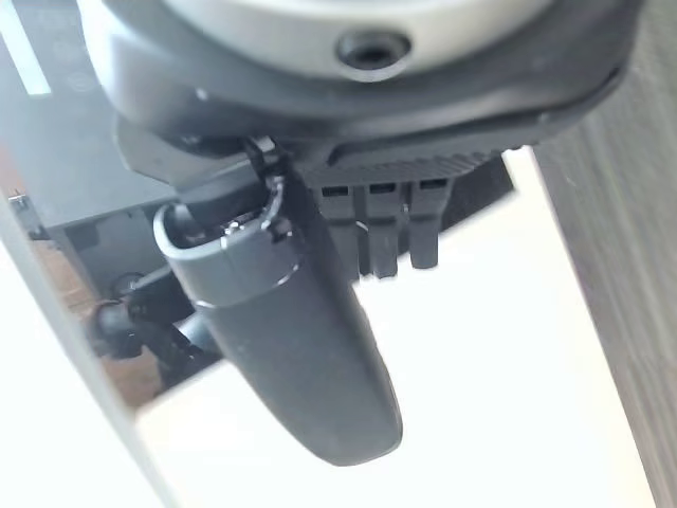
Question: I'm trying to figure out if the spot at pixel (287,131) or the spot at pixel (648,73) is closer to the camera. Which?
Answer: spot at pixel (287,131)

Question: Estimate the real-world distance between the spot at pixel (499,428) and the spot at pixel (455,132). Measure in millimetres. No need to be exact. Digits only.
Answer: 508

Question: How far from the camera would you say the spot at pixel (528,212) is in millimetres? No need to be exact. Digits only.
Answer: 580

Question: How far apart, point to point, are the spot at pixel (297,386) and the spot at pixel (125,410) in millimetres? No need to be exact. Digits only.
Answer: 211

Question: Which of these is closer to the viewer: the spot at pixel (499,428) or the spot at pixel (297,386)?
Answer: spot at pixel (297,386)

